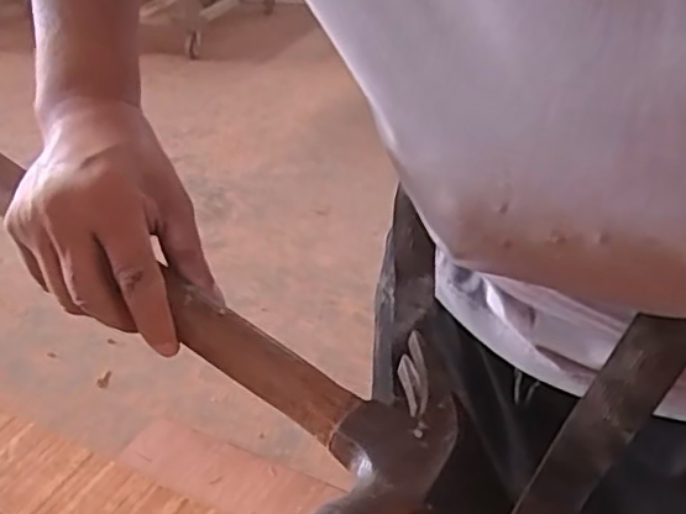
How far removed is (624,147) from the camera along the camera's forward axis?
10.08 inches

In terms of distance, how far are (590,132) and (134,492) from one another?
23.2 cm

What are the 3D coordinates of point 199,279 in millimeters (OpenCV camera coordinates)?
(-80, 13, 386)

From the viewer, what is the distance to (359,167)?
8.880 feet

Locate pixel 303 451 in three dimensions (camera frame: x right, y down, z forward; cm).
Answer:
(-9.3, 42.8, 154.6)

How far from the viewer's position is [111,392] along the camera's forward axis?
1.688 m

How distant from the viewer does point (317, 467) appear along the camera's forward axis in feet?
4.928

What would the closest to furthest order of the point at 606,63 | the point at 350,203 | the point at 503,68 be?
the point at 606,63, the point at 503,68, the point at 350,203

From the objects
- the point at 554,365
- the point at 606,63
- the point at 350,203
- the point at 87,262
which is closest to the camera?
the point at 606,63

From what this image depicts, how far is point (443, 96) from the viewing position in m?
0.291

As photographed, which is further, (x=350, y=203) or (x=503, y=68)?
(x=350, y=203)

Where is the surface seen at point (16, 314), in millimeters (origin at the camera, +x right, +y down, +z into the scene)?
(-977, 170, 2015)

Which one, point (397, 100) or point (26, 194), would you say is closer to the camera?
point (397, 100)

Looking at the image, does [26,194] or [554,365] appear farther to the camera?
[554,365]

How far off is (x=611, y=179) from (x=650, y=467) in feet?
0.942

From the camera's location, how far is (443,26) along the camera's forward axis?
0.267m

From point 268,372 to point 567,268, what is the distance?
14.3 centimetres

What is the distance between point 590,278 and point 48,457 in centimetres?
26.6

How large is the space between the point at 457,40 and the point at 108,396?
1595 millimetres

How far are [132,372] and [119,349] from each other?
0.109m

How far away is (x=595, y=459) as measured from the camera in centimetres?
43.3

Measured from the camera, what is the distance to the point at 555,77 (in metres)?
0.249

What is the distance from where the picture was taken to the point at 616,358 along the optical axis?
0.394 m
